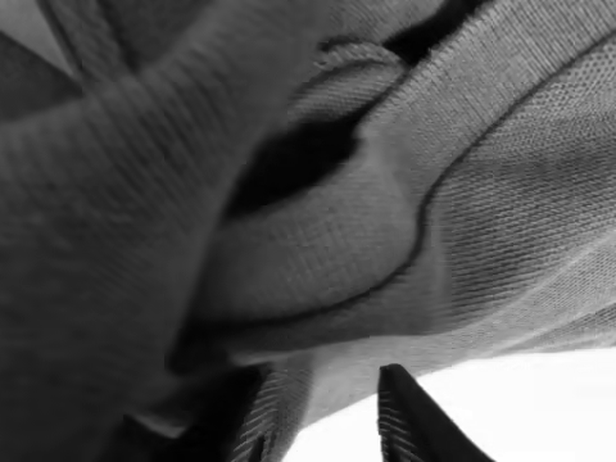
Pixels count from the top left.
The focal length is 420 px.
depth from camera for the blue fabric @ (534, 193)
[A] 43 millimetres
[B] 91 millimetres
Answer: B
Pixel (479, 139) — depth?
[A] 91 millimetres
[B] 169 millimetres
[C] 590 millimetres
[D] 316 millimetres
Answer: A
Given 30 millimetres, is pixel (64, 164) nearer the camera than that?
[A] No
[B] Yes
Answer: A
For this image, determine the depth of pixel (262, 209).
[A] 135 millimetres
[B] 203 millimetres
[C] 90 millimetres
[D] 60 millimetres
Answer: C
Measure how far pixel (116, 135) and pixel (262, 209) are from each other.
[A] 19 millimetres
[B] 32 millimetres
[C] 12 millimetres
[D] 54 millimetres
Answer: B
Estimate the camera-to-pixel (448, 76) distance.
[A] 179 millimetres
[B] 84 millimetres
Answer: B
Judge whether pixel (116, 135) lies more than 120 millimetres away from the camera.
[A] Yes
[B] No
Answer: B
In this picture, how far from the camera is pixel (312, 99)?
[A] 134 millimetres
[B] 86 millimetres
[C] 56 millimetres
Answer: B
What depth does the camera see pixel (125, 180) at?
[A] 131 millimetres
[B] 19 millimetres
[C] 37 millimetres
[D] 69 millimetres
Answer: D
